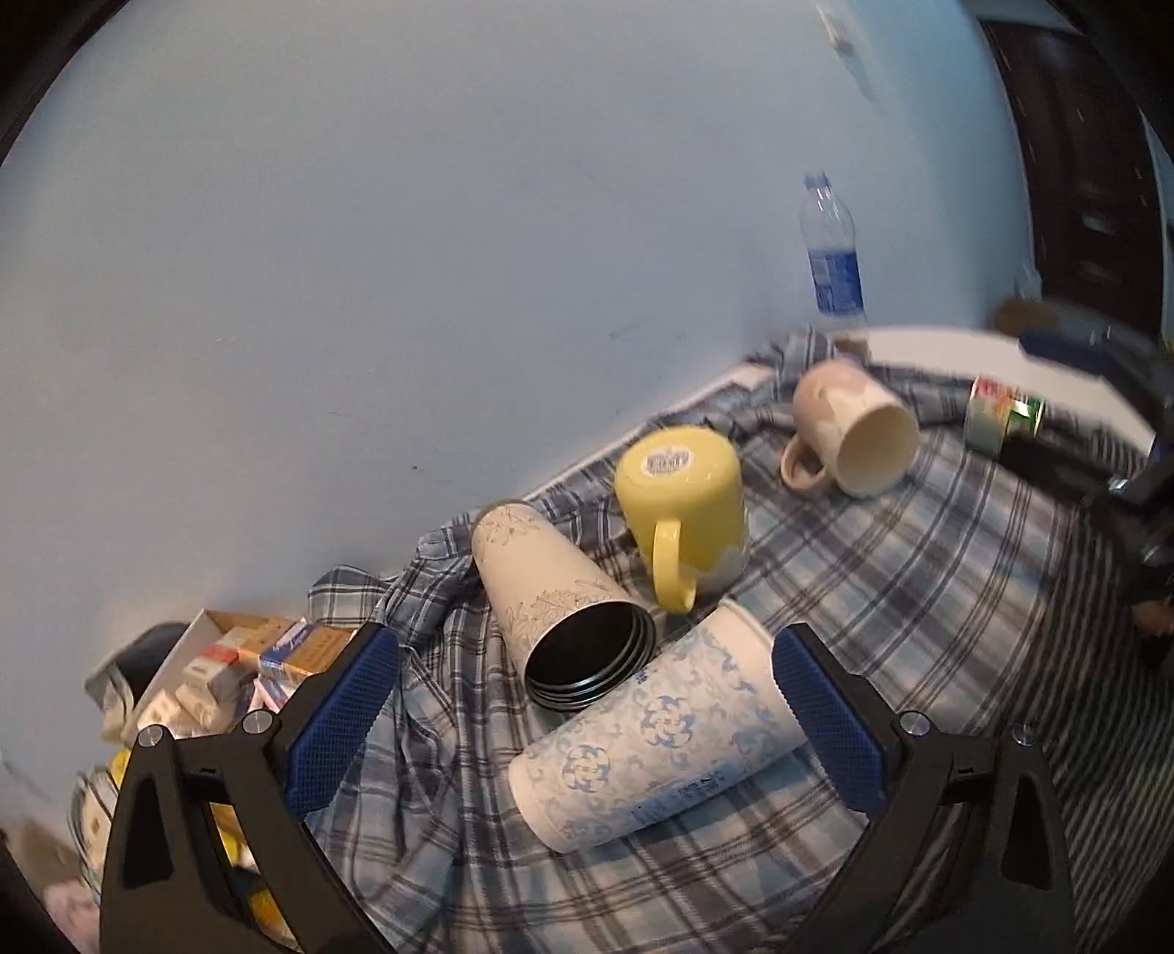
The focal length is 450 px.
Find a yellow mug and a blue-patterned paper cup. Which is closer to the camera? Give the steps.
Yellow mug: at (679, 481), depth ~ 26.7 cm
Blue-patterned paper cup: at (703, 717), depth ~ 16.4 cm
Comparison: 16.4 < 26.7
Closer to the camera: blue-patterned paper cup
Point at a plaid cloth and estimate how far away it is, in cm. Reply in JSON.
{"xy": [947, 588], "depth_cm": 22.4}
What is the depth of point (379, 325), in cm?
34.4
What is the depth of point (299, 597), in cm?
39.1
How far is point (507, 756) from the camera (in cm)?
24.3
